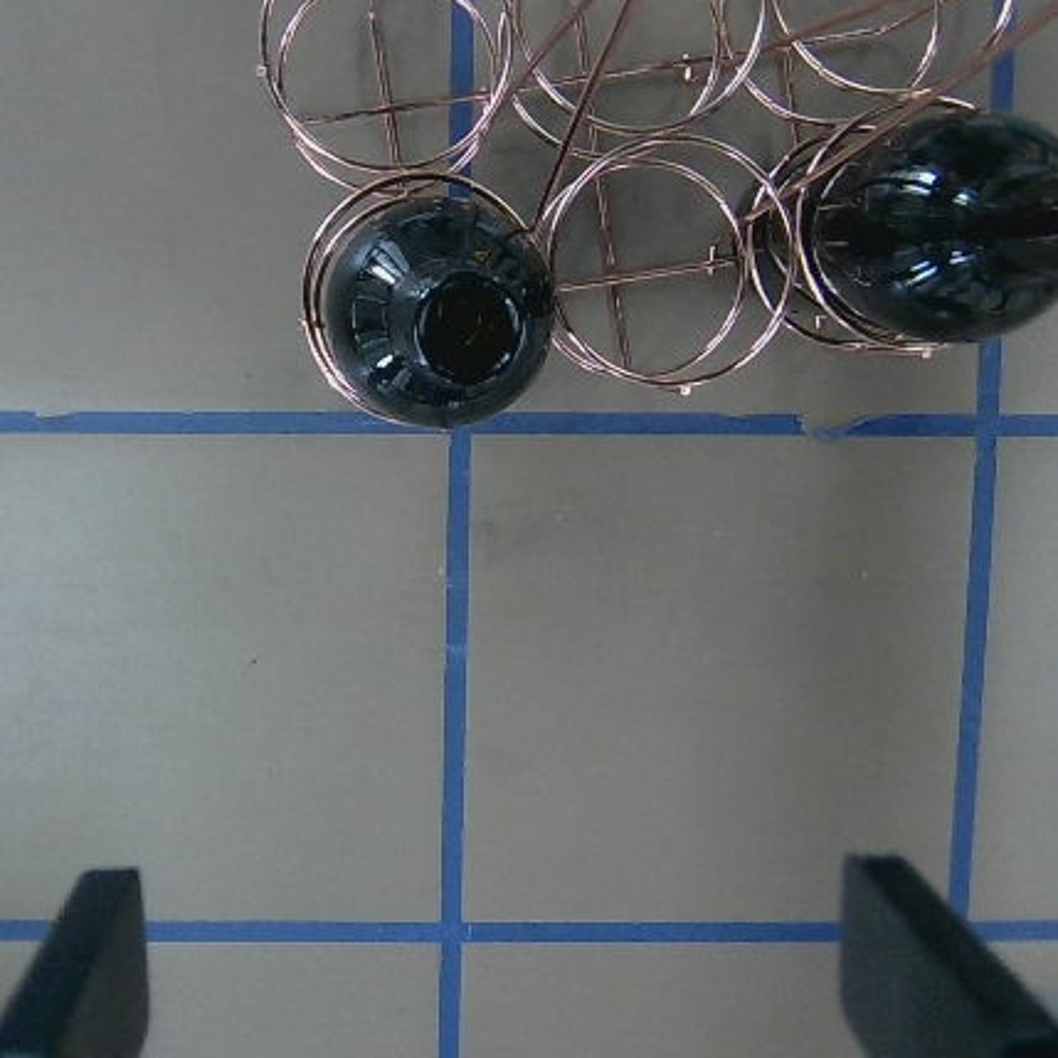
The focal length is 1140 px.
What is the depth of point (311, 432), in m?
0.51
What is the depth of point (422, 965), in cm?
53.2
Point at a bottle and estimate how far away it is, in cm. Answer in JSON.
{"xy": [967, 220], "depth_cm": 32.4}
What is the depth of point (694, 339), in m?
0.50
